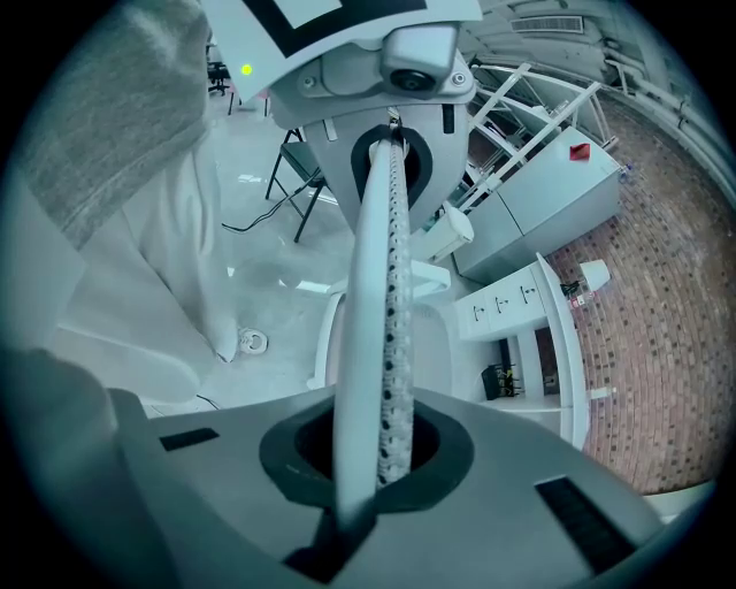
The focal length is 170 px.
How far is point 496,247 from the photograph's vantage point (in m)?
1.162

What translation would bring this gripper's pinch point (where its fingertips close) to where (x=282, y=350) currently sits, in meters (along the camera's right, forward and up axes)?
(-0.412, 0.631, -0.206)

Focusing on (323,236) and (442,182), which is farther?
(323,236)

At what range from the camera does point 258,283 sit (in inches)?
31.27

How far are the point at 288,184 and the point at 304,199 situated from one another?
0.197m

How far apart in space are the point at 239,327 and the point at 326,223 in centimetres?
82.1

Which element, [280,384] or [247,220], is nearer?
[280,384]

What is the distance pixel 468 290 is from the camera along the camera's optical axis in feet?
5.002

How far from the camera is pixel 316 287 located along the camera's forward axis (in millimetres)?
924

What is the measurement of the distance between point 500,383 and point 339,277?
1.628 meters

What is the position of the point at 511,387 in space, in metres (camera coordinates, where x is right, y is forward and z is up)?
(1.277, 1.219, -0.844)

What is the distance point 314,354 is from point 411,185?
83.7 centimetres

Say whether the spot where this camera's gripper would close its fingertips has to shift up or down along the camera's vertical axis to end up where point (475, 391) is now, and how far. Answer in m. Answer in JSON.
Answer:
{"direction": "down", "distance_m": 0.709}

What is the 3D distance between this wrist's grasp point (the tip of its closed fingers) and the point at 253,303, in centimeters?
86.4

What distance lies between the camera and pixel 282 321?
78.5 centimetres

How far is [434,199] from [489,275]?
5.835 ft

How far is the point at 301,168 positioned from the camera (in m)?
0.683

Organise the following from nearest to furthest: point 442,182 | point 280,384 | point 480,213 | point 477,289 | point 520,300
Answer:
point 442,182 < point 280,384 < point 520,300 < point 480,213 < point 477,289

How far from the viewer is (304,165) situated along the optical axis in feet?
2.252

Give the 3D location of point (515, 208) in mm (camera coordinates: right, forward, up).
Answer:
(1084, 999, 651)

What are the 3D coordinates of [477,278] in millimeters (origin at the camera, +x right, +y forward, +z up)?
(1053, 1559, 161)

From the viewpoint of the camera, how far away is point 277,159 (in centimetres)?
79.6

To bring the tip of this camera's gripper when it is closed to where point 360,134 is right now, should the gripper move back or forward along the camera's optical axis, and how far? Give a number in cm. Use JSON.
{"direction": "back", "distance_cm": 3.3}

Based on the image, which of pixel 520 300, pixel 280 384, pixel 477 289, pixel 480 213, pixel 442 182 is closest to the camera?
pixel 442 182

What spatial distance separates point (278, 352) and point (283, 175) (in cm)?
128.3

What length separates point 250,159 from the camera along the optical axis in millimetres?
1033
